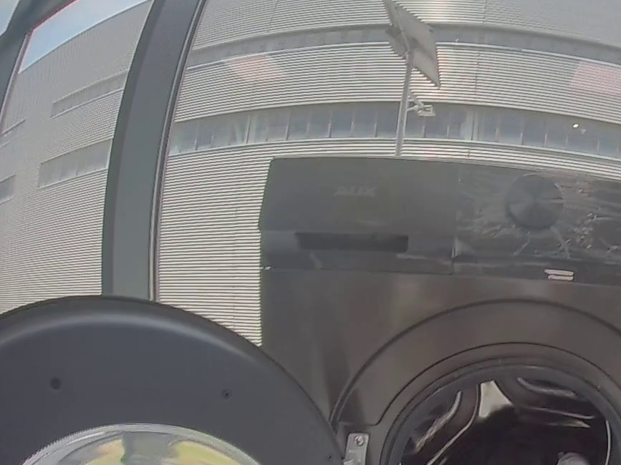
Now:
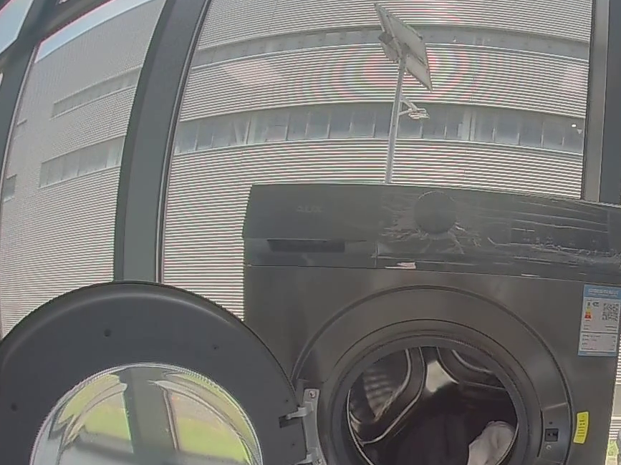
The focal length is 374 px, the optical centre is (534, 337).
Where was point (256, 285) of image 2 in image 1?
[279, 295]
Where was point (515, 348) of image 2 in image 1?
out of view
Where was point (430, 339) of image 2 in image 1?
[522, 368]
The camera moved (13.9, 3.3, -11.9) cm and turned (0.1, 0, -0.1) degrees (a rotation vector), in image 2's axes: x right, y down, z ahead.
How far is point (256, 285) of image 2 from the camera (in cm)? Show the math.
Same point in image 1: (279, 295)
Lens distortion: too large to triangulate
Depth ≈ 47.5 cm
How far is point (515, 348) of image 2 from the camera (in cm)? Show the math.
Same point in image 1: out of view, so can't triangulate
Depth ≈ 56.7 cm
